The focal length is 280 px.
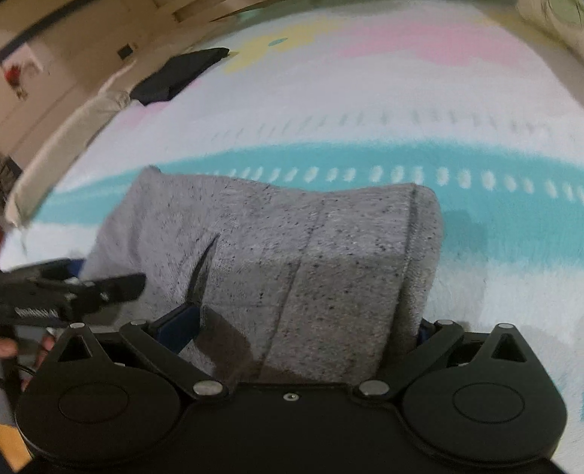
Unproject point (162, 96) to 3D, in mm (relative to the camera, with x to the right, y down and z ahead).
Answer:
(-311, -341, 566)

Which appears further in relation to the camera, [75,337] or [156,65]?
[156,65]

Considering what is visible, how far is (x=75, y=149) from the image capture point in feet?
2.052

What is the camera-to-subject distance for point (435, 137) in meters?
0.230

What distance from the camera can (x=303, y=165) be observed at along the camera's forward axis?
26.5 centimetres

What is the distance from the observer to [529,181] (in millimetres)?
169

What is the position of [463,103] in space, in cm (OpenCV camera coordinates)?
(19.2, -15.2, 24.7)

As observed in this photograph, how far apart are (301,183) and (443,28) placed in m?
0.512

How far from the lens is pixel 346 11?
2.034ft

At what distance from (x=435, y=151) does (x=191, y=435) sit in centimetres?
25.9

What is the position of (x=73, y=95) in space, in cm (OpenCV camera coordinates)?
(-91.6, -60.6, 79.8)

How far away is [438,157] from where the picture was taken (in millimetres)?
215

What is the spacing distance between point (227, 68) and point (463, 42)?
1.646 ft

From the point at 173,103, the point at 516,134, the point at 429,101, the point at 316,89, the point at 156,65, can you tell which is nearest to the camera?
the point at 516,134

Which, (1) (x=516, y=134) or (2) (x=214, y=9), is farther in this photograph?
(2) (x=214, y=9)

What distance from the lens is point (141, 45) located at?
981mm

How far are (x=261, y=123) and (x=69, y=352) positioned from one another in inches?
13.20

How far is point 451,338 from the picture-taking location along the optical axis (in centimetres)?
7.8

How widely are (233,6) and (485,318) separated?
1.452 metres

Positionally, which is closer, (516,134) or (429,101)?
(516,134)

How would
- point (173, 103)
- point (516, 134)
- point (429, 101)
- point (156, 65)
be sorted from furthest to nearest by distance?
point (156, 65)
point (173, 103)
point (429, 101)
point (516, 134)

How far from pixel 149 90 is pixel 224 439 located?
0.804 m

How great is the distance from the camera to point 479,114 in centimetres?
23.0
